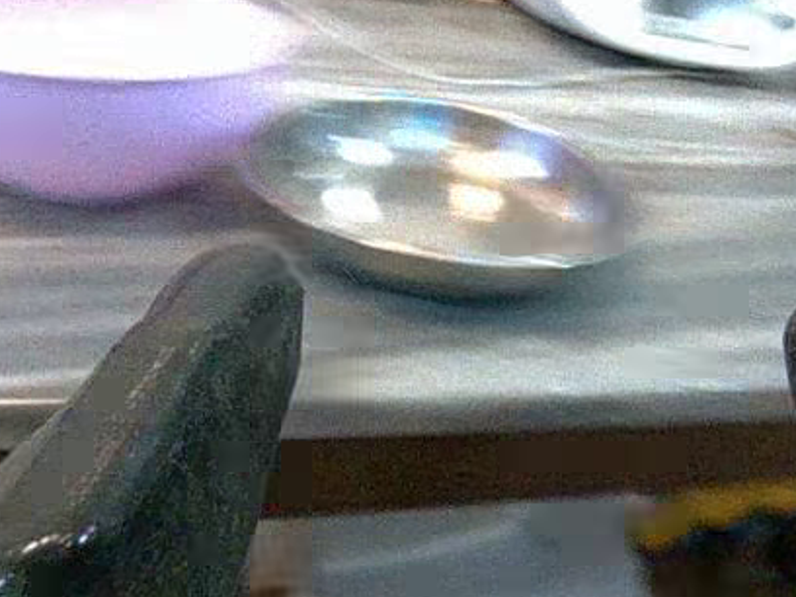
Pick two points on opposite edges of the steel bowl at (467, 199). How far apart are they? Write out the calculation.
True span ~ 16.2 cm
Edge pixels: (241, 177), (621, 215)
Apparent span = sqrt((621 - 241)**2 + (215 - 177)**2) = 382 px
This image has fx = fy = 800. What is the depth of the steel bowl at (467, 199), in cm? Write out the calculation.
Depth = focal length * true span / apparent span = 800 * 16.2 / 382 = 33.9 cm
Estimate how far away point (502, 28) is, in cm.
69.2
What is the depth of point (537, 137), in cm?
38.5
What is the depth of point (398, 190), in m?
0.361
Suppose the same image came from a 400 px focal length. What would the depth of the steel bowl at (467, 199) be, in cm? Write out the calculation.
Depth = focal length * true span / apparent span = 400 * 16.2 / 382 = 17.0 cm
